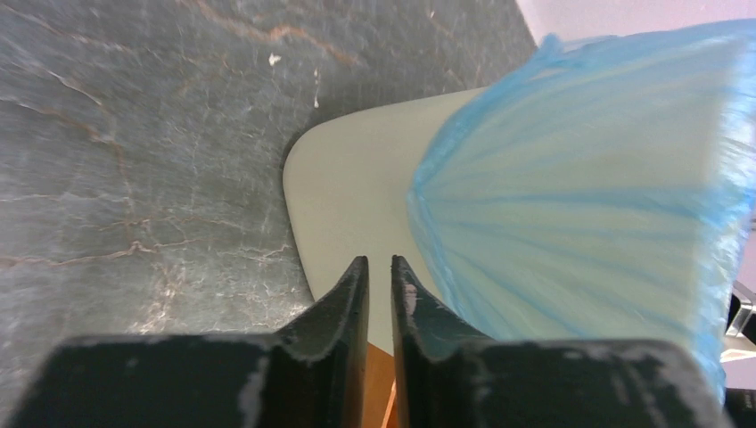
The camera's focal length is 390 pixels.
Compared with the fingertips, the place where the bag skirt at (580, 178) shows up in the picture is higher.
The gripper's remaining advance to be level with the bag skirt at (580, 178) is 2.5 cm.
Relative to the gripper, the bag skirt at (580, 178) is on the right.
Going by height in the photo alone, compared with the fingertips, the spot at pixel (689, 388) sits lower.
